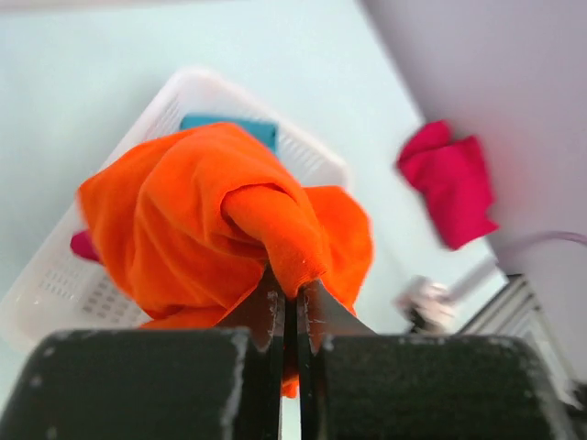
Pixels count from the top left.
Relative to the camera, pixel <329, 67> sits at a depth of 0.670 m.
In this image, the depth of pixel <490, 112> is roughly 0.688 m.
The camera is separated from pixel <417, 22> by 0.722 m.
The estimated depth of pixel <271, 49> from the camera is 0.616 m.
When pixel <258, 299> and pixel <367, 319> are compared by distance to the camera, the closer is pixel <258, 299>.
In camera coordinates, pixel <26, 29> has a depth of 0.448 m.
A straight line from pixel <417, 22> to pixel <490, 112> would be 0.235 m long.
